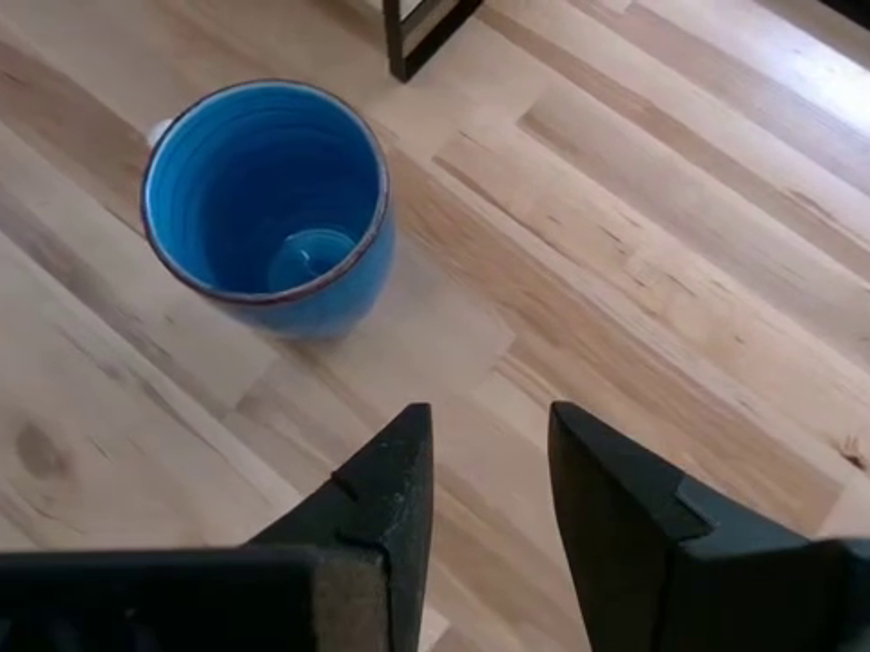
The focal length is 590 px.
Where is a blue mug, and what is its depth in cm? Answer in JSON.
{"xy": [269, 191], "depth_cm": 26.6}
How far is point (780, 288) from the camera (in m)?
0.309
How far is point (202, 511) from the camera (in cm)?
27.7
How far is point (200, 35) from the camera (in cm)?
34.3
